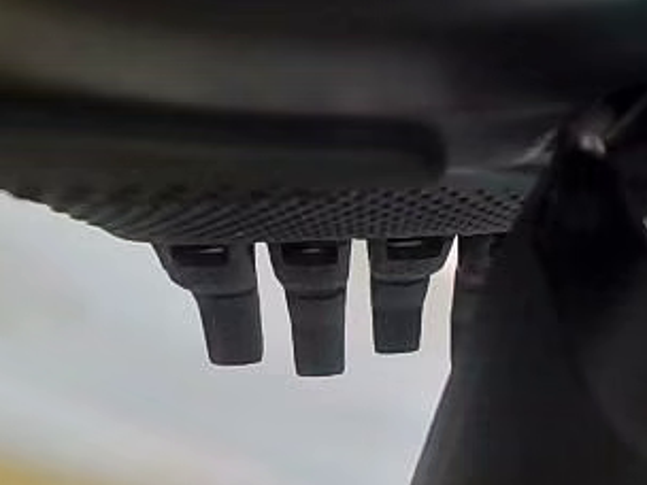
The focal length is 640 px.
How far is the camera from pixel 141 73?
0.194 ft

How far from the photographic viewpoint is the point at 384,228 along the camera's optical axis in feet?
0.287

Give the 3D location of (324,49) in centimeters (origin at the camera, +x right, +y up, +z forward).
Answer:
(0.0, 1.6, 5.6)

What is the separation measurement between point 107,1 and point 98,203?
29 millimetres

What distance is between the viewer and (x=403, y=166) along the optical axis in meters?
0.064

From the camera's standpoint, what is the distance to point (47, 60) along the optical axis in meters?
0.059

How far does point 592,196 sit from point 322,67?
0.027 metres

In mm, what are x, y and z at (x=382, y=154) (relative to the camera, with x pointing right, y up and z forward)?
(6, 8, 62)

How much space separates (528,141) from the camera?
61 millimetres

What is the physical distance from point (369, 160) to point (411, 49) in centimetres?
1.2

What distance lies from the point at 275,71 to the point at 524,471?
0.048m

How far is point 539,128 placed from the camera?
60mm

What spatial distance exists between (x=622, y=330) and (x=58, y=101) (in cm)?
5.5

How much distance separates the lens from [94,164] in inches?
2.62

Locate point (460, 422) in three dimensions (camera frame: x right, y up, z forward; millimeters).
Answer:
(16, -21, 74)

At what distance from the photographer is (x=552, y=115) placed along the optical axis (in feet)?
0.193

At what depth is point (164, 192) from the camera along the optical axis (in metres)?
0.076

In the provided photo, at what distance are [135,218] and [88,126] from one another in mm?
23
